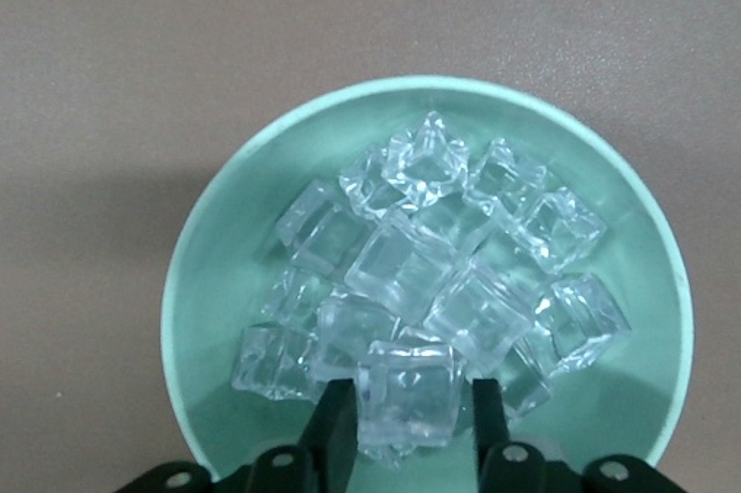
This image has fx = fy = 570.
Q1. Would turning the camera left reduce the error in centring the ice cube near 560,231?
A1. No.

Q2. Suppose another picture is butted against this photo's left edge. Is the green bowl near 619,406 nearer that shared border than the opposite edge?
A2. No.

